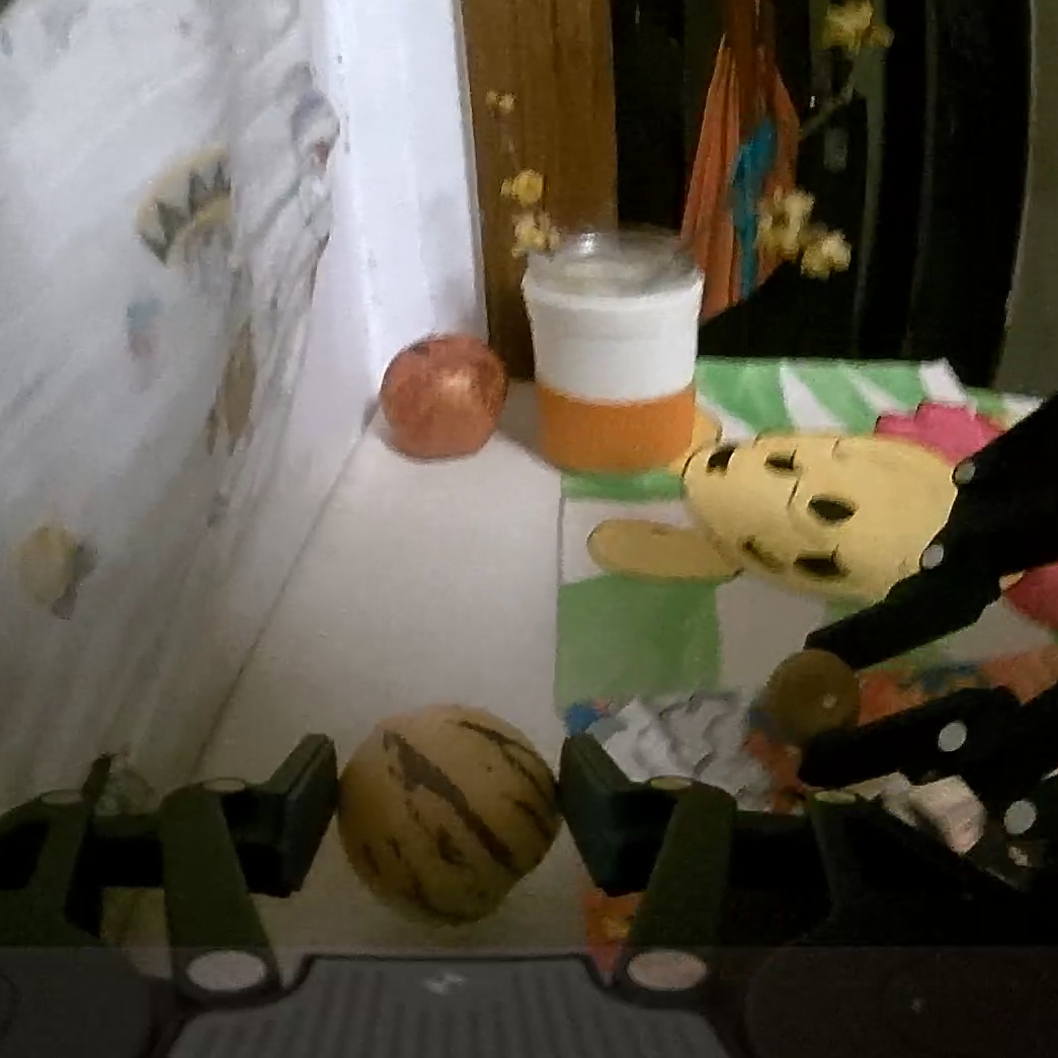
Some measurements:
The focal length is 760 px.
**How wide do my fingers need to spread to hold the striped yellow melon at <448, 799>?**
1.8 inches.

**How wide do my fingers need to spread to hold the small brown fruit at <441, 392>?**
2.5 inches.

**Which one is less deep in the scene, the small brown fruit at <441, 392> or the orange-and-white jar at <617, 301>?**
The orange-and-white jar.

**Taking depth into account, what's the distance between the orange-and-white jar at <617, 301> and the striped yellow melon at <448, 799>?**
9.5 inches.

